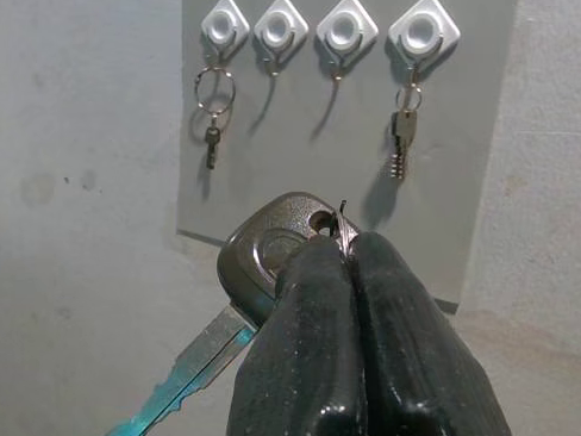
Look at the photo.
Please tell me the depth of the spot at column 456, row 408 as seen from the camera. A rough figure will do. 6cm.
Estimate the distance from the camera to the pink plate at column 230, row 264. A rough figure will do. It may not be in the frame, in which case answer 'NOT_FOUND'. NOT_FOUND
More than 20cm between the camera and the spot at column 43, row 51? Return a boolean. True
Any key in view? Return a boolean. True
